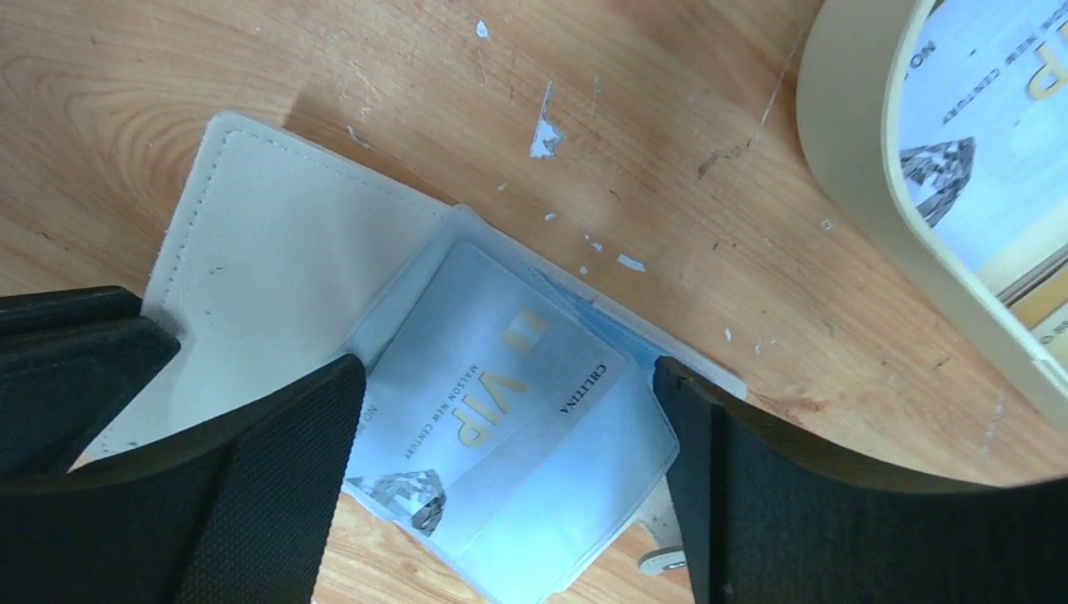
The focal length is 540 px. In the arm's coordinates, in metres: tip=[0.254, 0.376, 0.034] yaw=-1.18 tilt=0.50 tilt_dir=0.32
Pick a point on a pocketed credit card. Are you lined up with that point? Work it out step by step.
Pocketed credit card: pixel (504, 422)
Where the gripper would land: (507, 370)
Gap right in the image ≈ 0.000 m
Gap up in the image ≈ -0.012 m
Image right, in the arm's axes = (cos(yaw), sin(yaw)) = (cos(-1.18), sin(-1.18)) = (0.381, -0.925)
Image up, in the arm's axes = (-sin(yaw), cos(yaw)) = (0.925, 0.381)
Move = gap right × image right + gap up × image up = 0.000 × (0.381, -0.925) + (-0.012) × (0.925, 0.381) = (-0.011, -0.005) m
New position = tip + move = (0.254, 0.376) + (-0.011, -0.005) = (0.243, 0.371) m
Length of the move = √((-0.011)² + (-0.005)²) = 0.012 m
Lined up (within 0.02 m)? 0.012 < 0.02, so yes
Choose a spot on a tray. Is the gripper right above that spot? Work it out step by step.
Tray: pixel (857, 165)
Where the gripper would land: (507, 370)
Gap right in the image ≈ 0.071 m
Gap up in the image ≈ 0.059 m
Image right, in the arm's axes = (cos(yaw), sin(yaw)) = (cos(-1.18), sin(-1.18)) = (0.381, -0.925)
Image up, in the arm's axes = (-sin(yaw), cos(yaw)) = (0.925, 0.381)
Move = gap right × image right + gap up × image up = 0.071 × (0.381, -0.925) + 0.059 × (0.925, 0.381) = (0.082, -0.043) m
New position = tip + move = (0.254, 0.376) + (0.082, -0.043) = (0.336, 0.333) m
Length of the move = √(0.082² + (-0.043)²) = 0.093 m
Lined up (within 0.02 m)? 0.093 ≥ 0.02, so no
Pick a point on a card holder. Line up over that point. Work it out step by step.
Card holder: pixel (265, 240)
Where the gripper would land: (507, 370)
Gap right in the image ≈ -0.055 m
Gap up in the image ≈ 0.040 m
Image right, in the arm's axes = (cos(yaw), sin(yaw)) = (cos(-1.18), sin(-1.18)) = (0.381, -0.925)
Image up, in the arm's axes = (-sin(yaw), cos(yaw)) = (0.925, 0.381)
Move = gap right × image right + gap up × image up = -0.055 × (0.381, -0.925) + 0.040 × (0.925, 0.381) = (0.016, 0.066) m
New position = tip + move = (0.254, 0.376) + (0.016, 0.066) = (0.270, 0.442) m
Length of the move = √(0.016² + 0.066²) = 0.068 m
Lined up already (within 0.02 m)? 0.068 ≥ 0.02, so no
